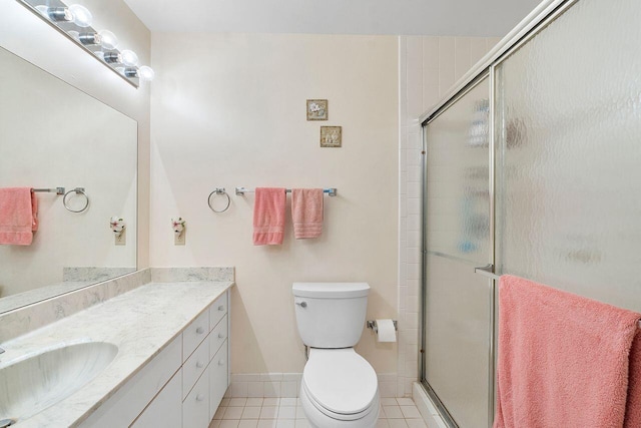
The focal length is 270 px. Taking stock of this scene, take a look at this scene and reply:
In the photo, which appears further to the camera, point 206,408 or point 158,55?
point 158,55

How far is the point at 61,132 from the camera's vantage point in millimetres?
1142

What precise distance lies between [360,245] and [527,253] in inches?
38.4

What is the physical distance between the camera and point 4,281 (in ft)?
3.01

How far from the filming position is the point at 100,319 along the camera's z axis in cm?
112

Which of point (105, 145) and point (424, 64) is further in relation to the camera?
point (424, 64)

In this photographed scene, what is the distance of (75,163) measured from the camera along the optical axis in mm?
1210

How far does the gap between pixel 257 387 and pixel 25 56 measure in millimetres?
1965

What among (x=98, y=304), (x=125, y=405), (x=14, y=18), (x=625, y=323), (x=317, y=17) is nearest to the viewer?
(x=625, y=323)

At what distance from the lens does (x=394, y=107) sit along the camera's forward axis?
69.4 inches

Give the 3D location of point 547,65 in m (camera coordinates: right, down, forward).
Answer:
(0.66, -0.43, 0.79)

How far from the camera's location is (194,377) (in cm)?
119

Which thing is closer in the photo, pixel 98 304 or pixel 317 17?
pixel 98 304

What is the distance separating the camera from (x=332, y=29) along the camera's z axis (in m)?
1.70

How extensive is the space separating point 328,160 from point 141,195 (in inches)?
46.1

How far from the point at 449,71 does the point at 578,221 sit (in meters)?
1.43

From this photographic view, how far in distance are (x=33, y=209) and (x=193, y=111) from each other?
3.27 feet

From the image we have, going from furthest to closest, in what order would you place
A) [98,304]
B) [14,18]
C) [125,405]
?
1. [98,304]
2. [14,18]
3. [125,405]

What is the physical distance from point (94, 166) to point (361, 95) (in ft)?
5.01

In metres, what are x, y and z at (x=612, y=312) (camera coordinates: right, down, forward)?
(0.60, 0.20, 0.56)

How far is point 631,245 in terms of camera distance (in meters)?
0.59

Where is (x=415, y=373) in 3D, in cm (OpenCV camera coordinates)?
(61, 102, 175)

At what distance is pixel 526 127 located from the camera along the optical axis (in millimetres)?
874
